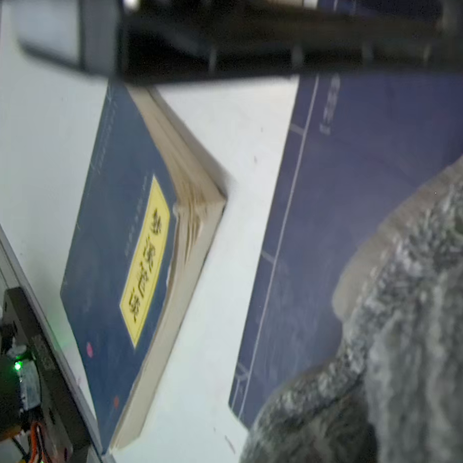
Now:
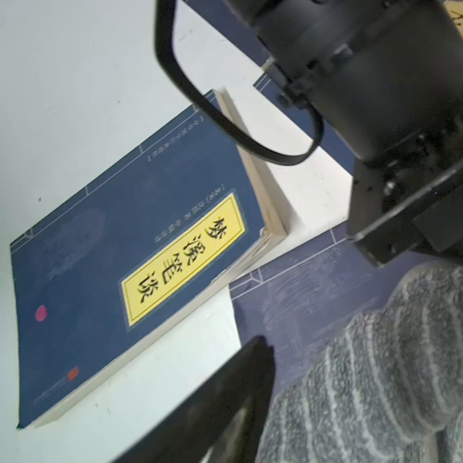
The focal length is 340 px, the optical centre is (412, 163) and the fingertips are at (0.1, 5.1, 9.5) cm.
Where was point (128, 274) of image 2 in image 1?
[121, 296]
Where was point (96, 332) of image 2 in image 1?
[119, 359]
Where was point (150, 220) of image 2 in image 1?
[117, 235]
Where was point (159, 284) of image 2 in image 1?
[139, 299]
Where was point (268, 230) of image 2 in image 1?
[188, 205]
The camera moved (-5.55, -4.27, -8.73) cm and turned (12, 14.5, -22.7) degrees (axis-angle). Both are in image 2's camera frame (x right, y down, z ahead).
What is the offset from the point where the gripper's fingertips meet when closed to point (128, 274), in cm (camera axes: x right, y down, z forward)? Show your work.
Same point in image 1: (121, 296)
Lens distortion: small
Without the rotation = (121, 296) rotated by (-12, -14.5, 22.7) degrees = (-182, 242)
Parallax in x = -182 - 128 = -310 px
Pixels from centre = -182 - 412 = -594 px
Depth = (focal length * move right - pixels from centre * move ahead) / parallax = (340 * (-5.55) - (-594) * (-8.73)) / (-310) = (-1887 - 5185.62) / (-310) = -7072.62 / (-310) = 22.8 cm
Right of the camera ~ -19.1 cm
Down from the camera ~ 6.9 cm
Offset = (right, down, depth) - fingertips = (-19.1, 6.9, 22.8) - (0.1, 5.1, 9.5) = (-19.2, 1.8, 13.3) cm
Would the fingertips close on that exact spot? no
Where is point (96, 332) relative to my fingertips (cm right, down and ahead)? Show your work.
Same point in image 1: (119, 359)
Lens distortion: small
Without the rotation = (119, 359) rotated by (-12, -14.5, 22.7) degrees = (-265, 337)
Parallax in x = -265 - 96 = -361 px
Pixels from centre = -265 - 412 = -677 px
Depth = (focal length * move right - pixels from centre * move ahead) / parallax = (340 * (-5.55) - (-677) * (-8.73)) / (-361) = (-1887 - 5910.21) / (-361) = -7797.21 / (-361) = 21.6 cm
Right of the camera ~ -20.1 cm
Down from the camera ~ 10.0 cm
Offset = (right, down, depth) - fingertips = (-20.1, 10.0, 21.6) - (0.1, 5.1, 9.5) = (-20.2, 4.9, 12.1) cm
Would the fingertips close on that exact spot? no
